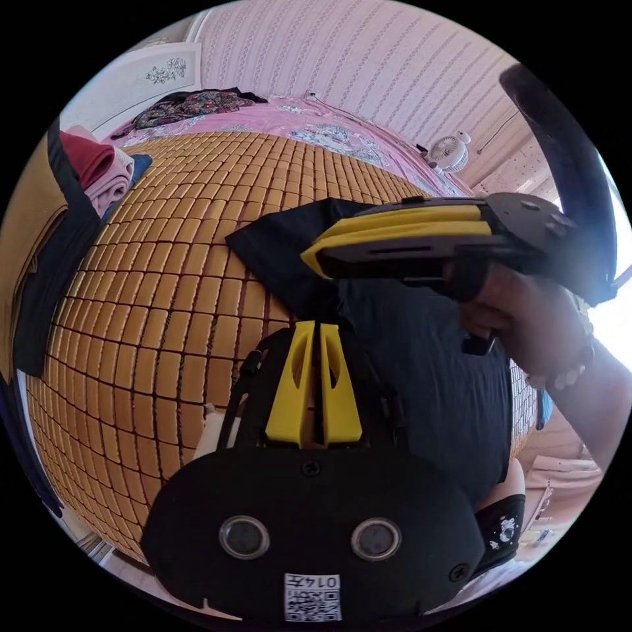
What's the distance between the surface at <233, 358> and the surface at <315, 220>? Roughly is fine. 8 inches
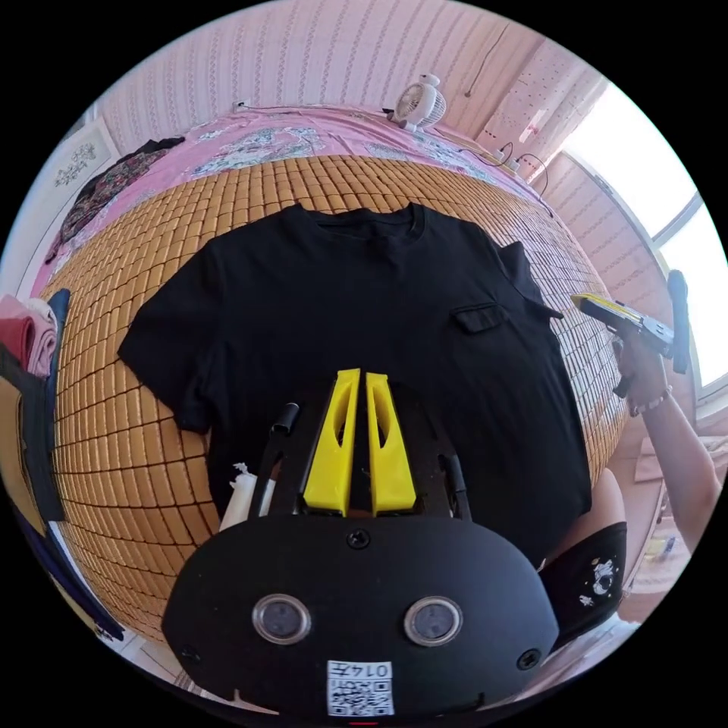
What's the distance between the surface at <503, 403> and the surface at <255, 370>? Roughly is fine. 11 inches
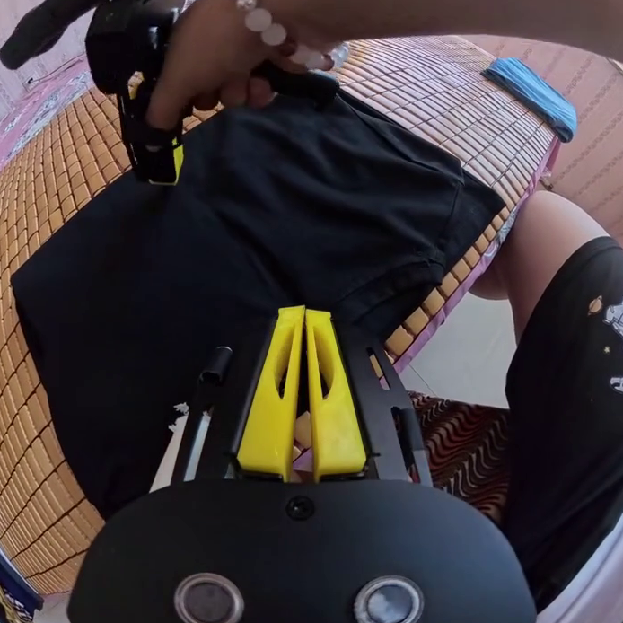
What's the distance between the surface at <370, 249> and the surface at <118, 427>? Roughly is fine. 11 inches
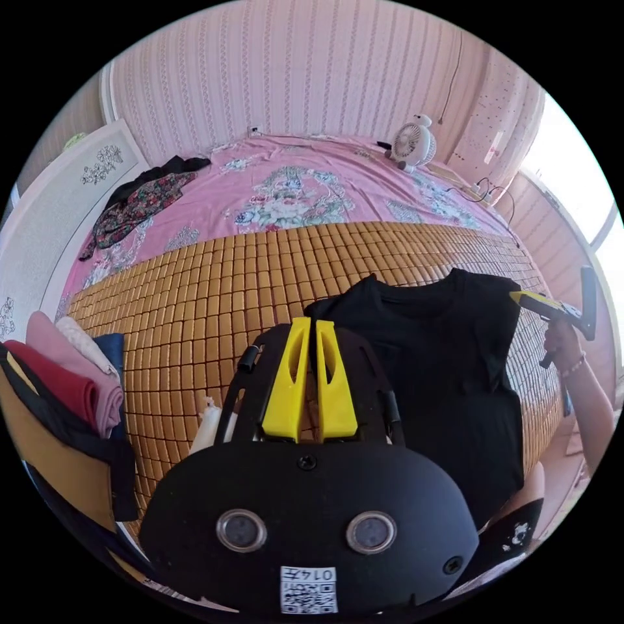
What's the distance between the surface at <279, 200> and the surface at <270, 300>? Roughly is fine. 14 inches
